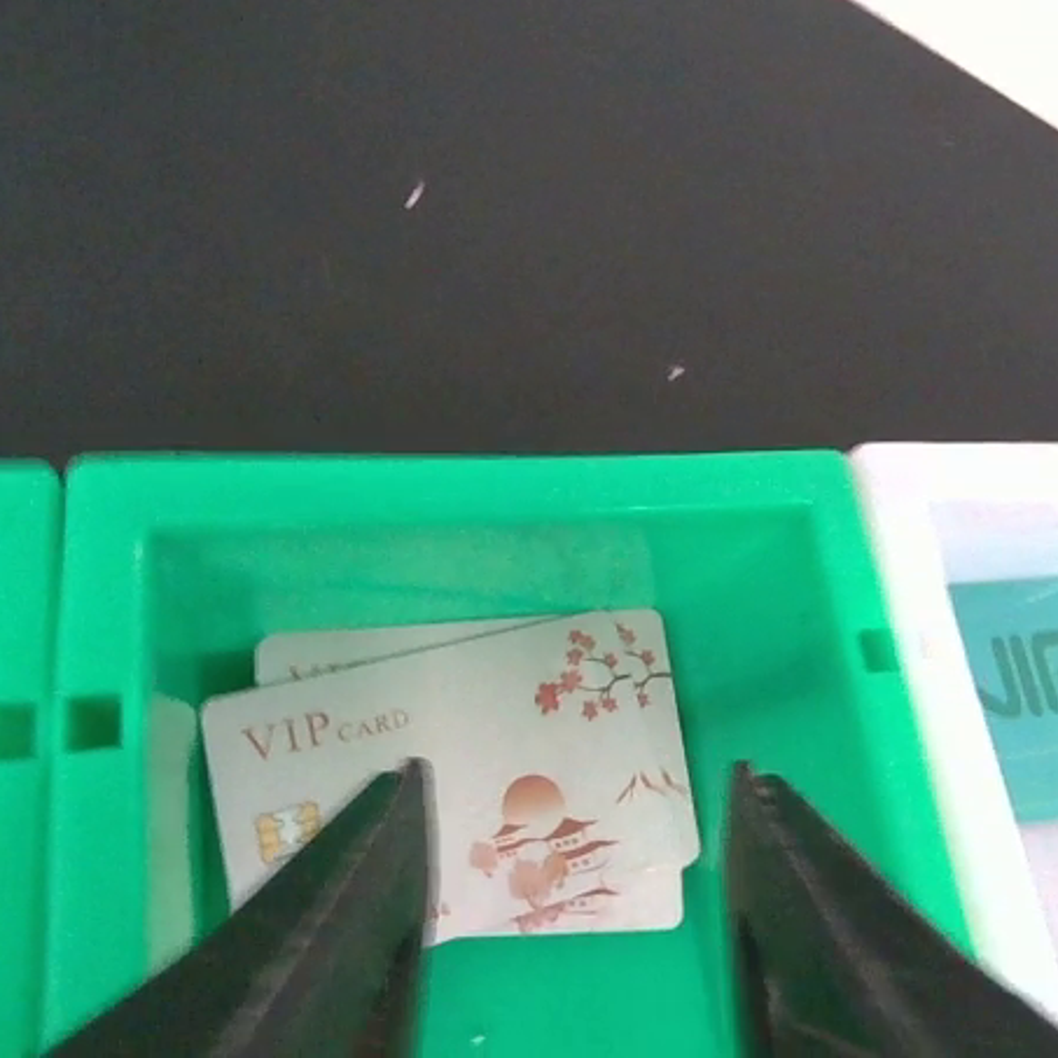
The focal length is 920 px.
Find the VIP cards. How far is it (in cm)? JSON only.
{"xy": [503, 697], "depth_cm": 19.2}
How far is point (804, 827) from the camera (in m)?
0.08
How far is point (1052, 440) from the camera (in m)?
0.28
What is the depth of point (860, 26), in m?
0.34
